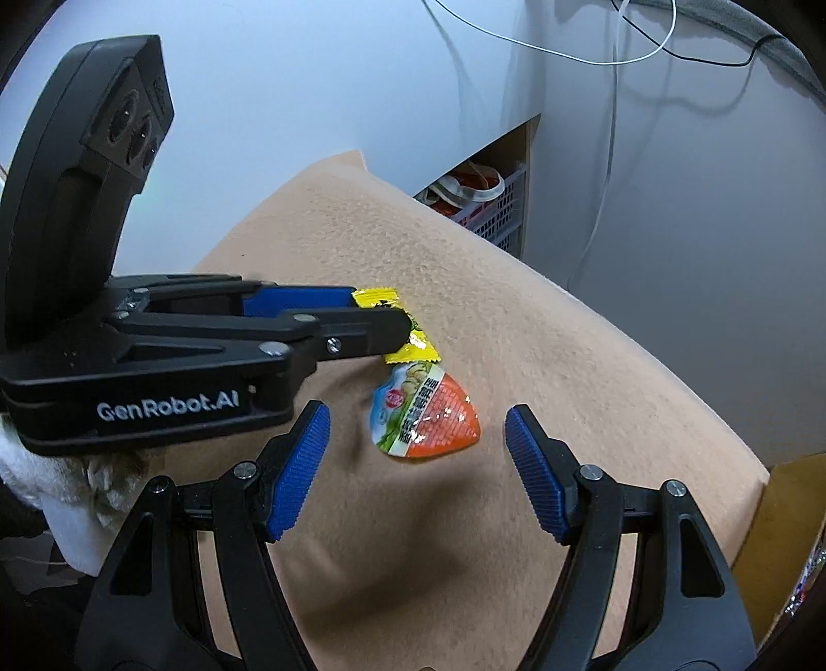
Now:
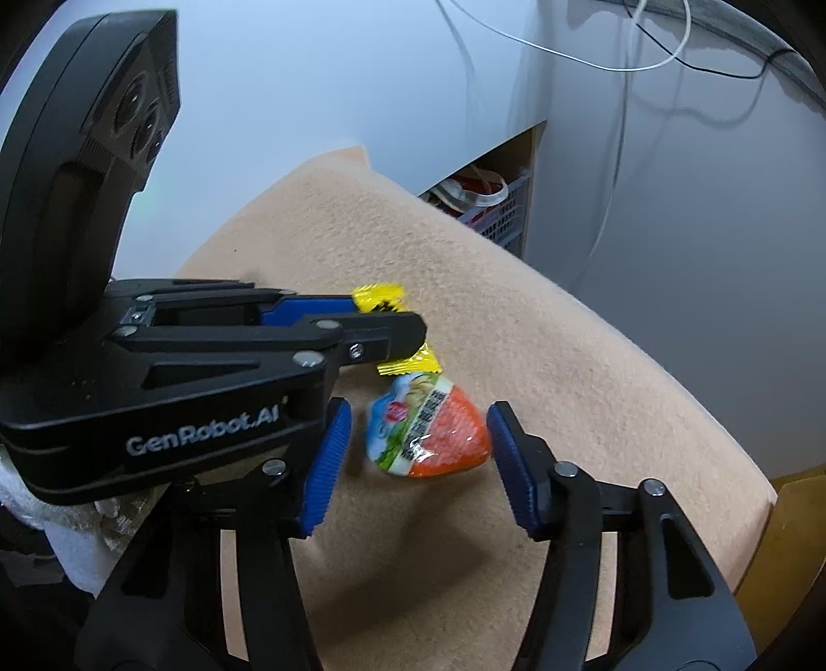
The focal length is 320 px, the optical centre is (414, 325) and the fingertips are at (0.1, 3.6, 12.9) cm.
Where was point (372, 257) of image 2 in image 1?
[371, 256]
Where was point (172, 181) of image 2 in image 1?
[176, 187]
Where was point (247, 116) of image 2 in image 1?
[247, 126]
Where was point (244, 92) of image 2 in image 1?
[243, 102]
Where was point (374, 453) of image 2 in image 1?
[375, 436]
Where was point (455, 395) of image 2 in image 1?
[446, 382]
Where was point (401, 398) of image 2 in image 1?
[398, 385]
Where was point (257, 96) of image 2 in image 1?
[256, 106]
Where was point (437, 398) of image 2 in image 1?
[430, 385]
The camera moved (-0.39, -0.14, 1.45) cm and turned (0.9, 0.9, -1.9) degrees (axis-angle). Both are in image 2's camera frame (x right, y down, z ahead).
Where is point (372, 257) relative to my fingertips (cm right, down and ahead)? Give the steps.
Match in image 1: (371, 256)
Lens distortion: small
Without the rotation = (371, 256) rotated by (-0.9, -0.9, 1.9) degrees = (368, 260)
Shift in x = 368 - 372 = -4 px, too small to triangulate
Depth by eye: about 16.9 cm
Right of the camera = (x - centre x) * depth / focal length = (372 - 414) * 16.9 / 320 = -2.2 cm
Down from the camera = (y - centre y) * depth / focal length = (257 - 325) * 16.9 / 320 = -3.6 cm
From the fingertips = (right, down, depth) - fingertips = (-2.2, -3.6, 16.9) - (0.1, 3.6, 12.9) = (-2.3, -7.2, 4.0) cm
Between the fingers? no
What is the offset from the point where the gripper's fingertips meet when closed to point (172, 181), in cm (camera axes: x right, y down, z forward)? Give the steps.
Match in image 1: (176, 187)
Lens distortion: too large to triangulate
Depth by eye: about 17.3 cm
Right of the camera: about -18.6 cm
Down from the camera: about -11.1 cm
From the fingertips = (right, down, depth) - fingertips = (-18.6, -11.1, 17.3) - (0.1, 3.6, 12.9) = (-18.7, -14.7, 4.4) cm
Between the fingers? no
